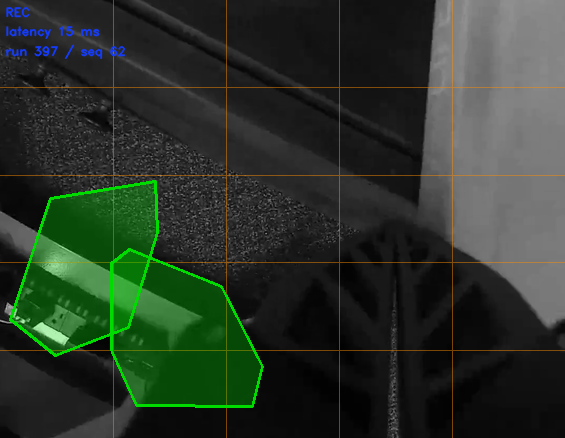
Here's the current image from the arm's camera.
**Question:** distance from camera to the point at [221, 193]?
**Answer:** 89.0 centimetres

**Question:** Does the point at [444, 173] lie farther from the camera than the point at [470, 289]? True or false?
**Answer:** true

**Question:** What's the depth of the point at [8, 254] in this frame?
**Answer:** 79.6 centimetres

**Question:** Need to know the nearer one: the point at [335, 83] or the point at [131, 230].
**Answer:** the point at [335, 83]

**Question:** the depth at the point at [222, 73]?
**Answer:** 13.5 centimetres

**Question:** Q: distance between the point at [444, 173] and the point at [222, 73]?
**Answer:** 6.3 centimetres

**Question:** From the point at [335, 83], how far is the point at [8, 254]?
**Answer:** 78.9 centimetres

